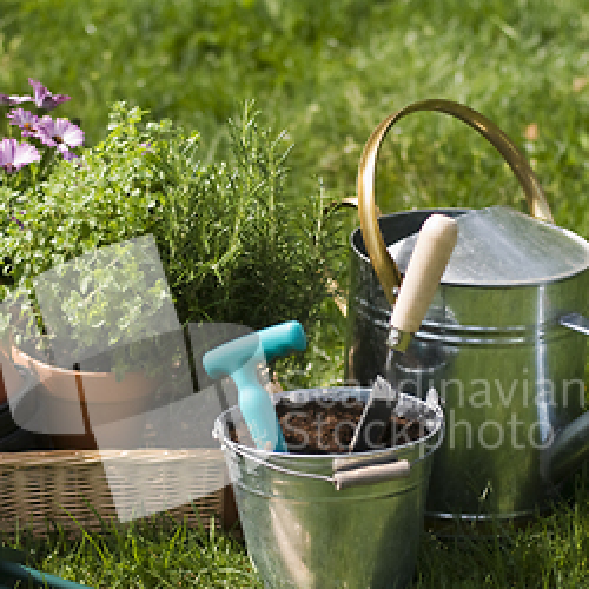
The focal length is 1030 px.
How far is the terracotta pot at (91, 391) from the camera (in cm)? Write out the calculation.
Endpoints: (11, 358), (155, 388)
Physical size ≈ 30.0 cm
Size in pixels = √((155 − 11)² + (388 − 358)²) = 147 px
Depth = focal length × physical size ÷ size in pixels = 1030 × 30.0 ÷ 147 = 210.2 cm
